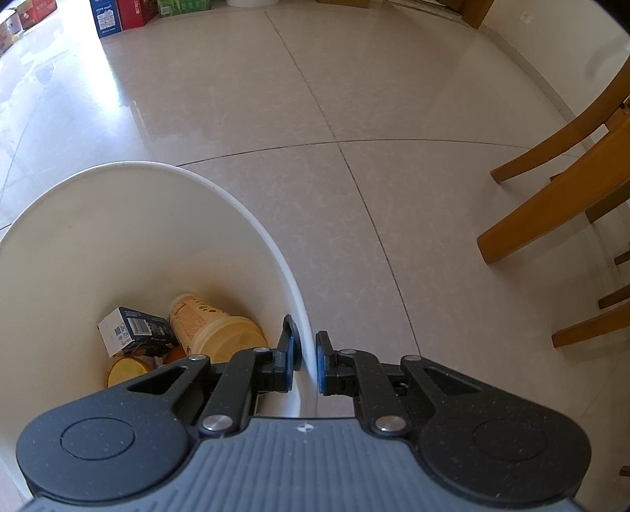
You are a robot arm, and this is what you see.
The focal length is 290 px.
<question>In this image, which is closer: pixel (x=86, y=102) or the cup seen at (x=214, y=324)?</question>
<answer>The cup seen at (x=214, y=324).</answer>
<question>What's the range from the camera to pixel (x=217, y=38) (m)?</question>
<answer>0.621 m.</answer>
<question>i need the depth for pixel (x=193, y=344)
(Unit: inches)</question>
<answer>9.4 in.</answer>
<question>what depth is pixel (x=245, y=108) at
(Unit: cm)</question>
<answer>51.6 cm.</answer>
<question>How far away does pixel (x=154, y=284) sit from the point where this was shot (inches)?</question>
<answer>9.6 in.</answer>
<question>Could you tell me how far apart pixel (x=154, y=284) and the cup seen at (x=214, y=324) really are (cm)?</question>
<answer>7.2 cm.</answer>
